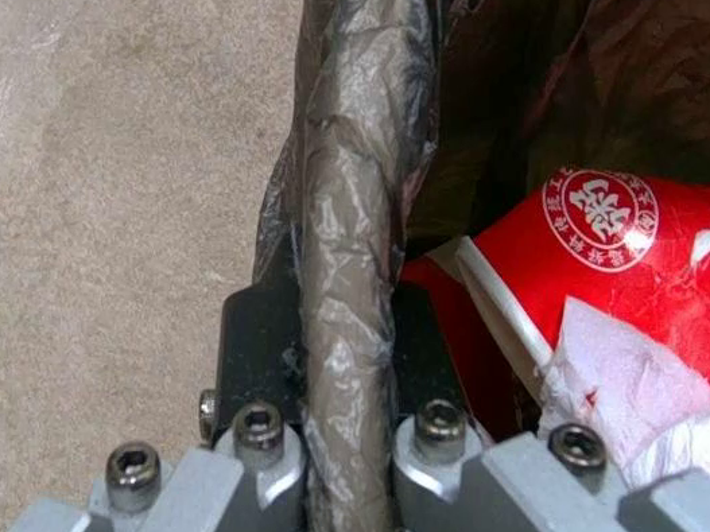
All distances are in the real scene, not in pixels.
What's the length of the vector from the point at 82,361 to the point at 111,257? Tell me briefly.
About 0.066 metres apart.
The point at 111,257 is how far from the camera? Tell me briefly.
It's about 0.482 metres away.
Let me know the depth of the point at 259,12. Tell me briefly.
Maybe 0.587 metres.
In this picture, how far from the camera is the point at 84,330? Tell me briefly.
About 0.457 metres from the camera.
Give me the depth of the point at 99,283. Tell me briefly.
I'd say 0.474 metres.
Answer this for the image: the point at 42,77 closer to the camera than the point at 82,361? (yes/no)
no
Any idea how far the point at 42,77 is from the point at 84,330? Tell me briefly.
Approximately 0.205 metres.
